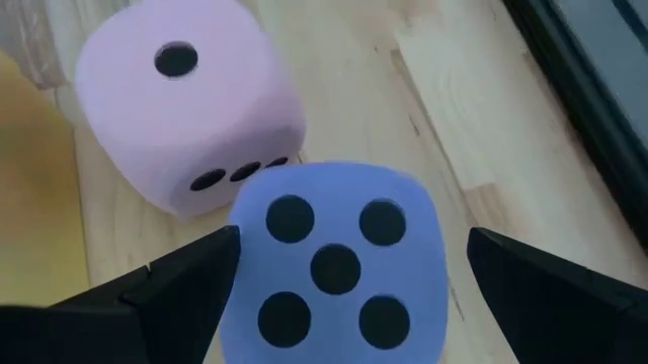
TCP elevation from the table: 86 mm
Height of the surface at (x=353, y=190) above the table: 82 mm
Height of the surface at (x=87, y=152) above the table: 0 mm
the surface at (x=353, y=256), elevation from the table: 82 mm
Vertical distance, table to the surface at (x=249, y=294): 82 mm
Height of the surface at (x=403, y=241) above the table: 82 mm
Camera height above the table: 195 mm
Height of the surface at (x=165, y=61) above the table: 80 mm
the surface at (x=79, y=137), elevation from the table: 0 mm
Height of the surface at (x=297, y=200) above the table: 82 mm
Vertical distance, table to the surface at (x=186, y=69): 80 mm
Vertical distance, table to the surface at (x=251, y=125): 77 mm
